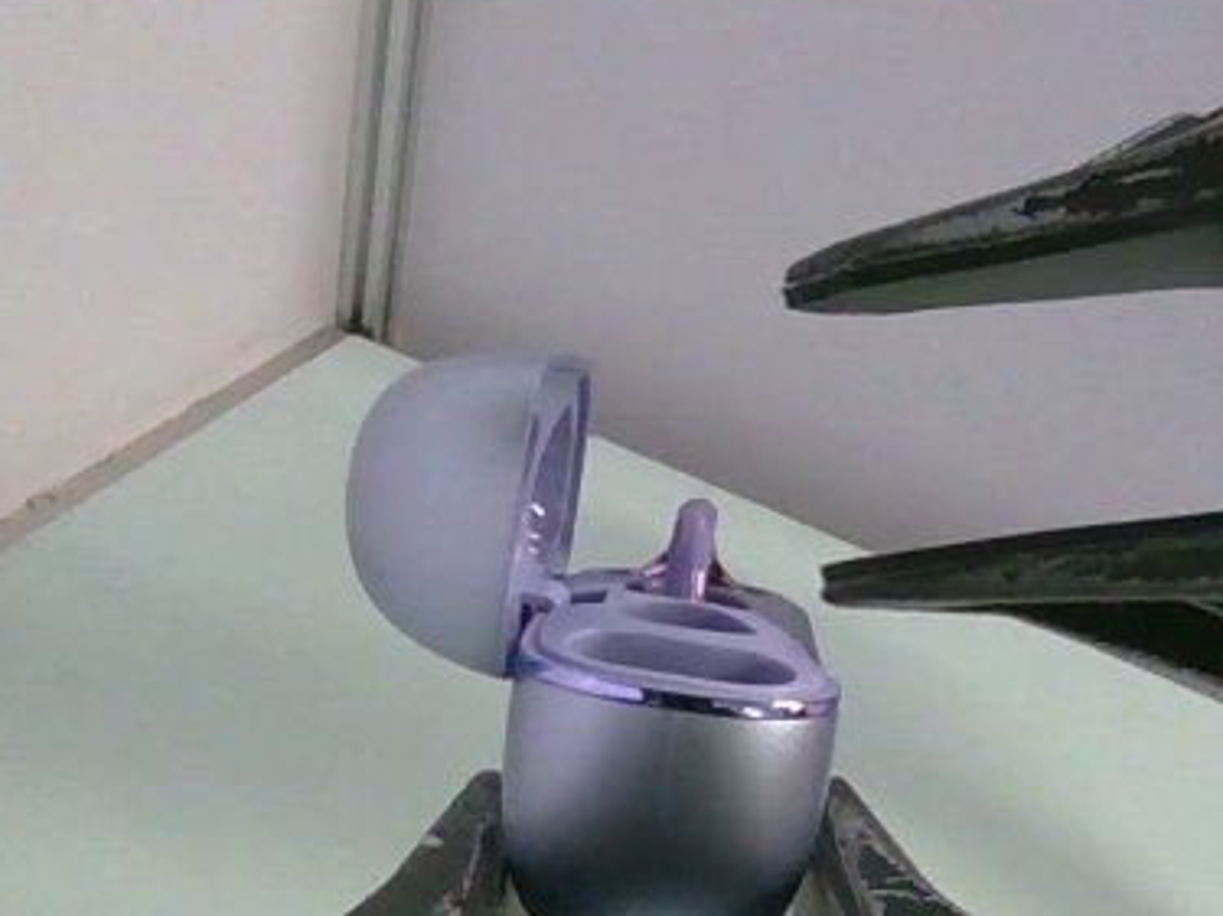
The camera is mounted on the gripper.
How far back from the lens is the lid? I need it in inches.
4.4
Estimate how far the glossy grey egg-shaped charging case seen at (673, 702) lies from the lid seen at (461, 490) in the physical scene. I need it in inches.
1.0
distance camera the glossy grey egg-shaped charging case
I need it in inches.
4.2
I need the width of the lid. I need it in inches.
0.8
